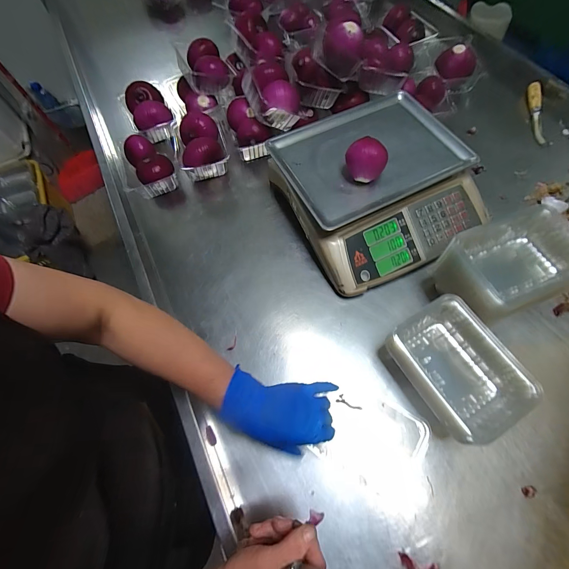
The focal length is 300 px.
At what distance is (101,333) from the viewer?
0.366 meters

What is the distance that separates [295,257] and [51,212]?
59.99 inches

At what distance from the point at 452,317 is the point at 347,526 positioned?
36.6 centimetres

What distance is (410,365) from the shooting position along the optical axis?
445 millimetres

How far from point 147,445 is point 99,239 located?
2121 millimetres

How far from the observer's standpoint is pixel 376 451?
0.474 meters

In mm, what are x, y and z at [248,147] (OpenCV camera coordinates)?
(-88, -331, 737)

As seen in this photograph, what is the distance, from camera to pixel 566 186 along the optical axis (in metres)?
0.683

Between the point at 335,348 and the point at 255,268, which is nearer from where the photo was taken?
the point at 335,348

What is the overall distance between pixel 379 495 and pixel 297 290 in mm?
351

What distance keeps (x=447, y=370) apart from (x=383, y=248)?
0.236 metres

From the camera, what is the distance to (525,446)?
0.474 metres

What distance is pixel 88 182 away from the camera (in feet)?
7.002

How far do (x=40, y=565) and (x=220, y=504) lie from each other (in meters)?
0.263

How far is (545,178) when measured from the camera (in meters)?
0.706

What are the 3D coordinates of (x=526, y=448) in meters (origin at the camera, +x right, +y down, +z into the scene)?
(0.376, 0.256, 0.473)

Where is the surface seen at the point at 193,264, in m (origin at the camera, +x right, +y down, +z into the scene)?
(-0.193, -0.042, 0.645)

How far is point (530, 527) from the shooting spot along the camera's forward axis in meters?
0.429

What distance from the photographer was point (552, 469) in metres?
0.469

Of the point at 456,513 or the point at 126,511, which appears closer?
the point at 126,511

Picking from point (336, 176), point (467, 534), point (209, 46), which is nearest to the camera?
point (467, 534)

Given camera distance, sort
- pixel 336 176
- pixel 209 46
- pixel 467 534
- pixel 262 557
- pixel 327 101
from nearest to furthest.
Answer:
1. pixel 262 557
2. pixel 467 534
3. pixel 336 176
4. pixel 327 101
5. pixel 209 46

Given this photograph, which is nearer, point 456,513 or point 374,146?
point 456,513
